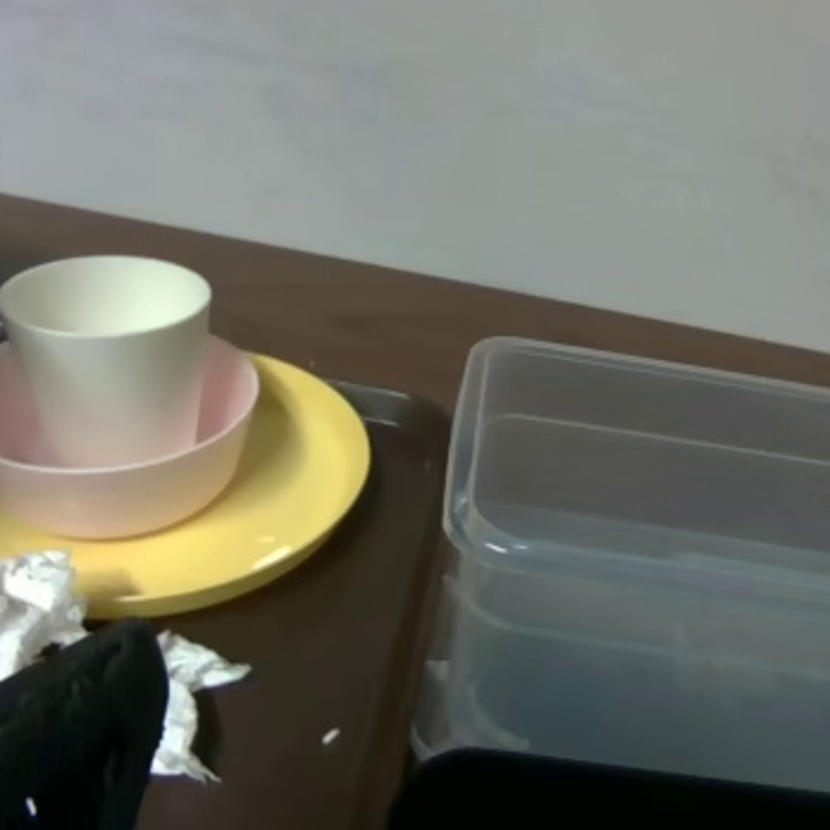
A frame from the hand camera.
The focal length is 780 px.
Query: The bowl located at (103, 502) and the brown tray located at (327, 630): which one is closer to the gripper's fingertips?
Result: The brown tray.
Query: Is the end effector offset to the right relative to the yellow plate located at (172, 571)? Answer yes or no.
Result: Yes.
